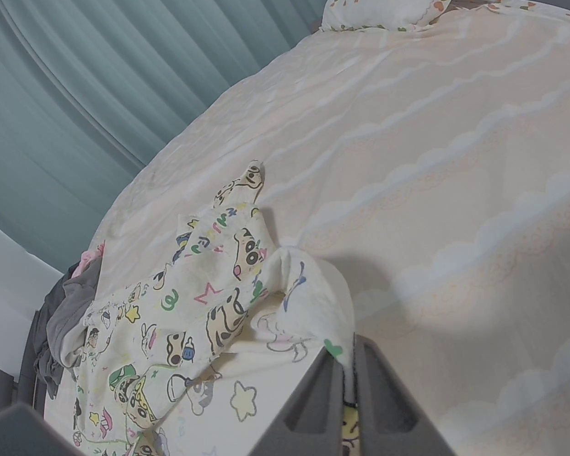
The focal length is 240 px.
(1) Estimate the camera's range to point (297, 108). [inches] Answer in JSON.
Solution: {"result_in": 14.0}
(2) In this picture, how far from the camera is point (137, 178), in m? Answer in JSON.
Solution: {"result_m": 1.211}
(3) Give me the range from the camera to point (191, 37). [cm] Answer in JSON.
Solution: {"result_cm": 104.6}
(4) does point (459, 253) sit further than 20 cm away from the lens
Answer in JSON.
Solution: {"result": false}
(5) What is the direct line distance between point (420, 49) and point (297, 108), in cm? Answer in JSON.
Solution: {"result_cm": 21.1}
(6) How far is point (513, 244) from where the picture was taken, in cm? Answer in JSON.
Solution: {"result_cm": 8.6}
